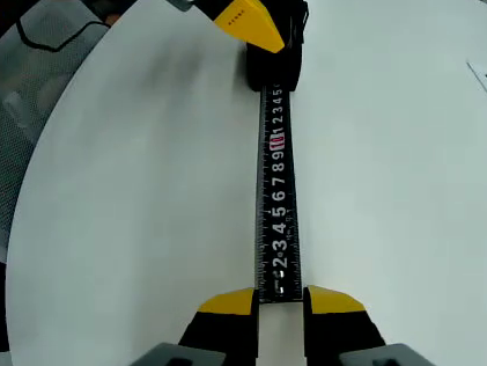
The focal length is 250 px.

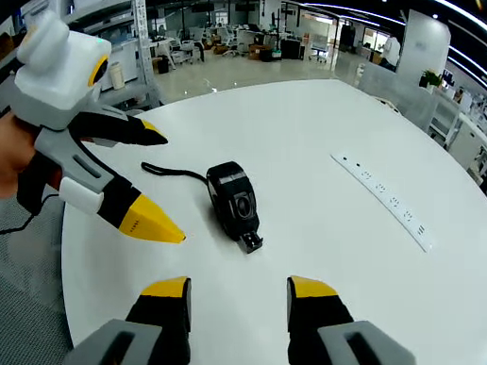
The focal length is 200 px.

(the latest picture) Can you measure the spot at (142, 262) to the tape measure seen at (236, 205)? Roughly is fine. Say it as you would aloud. One hundred sixty millimetres
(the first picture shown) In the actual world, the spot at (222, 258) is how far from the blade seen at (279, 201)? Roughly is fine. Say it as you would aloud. Fifty-one millimetres
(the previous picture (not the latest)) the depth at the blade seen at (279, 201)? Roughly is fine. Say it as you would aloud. One hundred thirty-five millimetres
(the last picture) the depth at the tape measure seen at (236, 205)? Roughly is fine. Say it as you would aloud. Two hundred thirty-six millimetres
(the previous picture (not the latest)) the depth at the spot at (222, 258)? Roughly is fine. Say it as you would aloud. One hundred forty-six millimetres
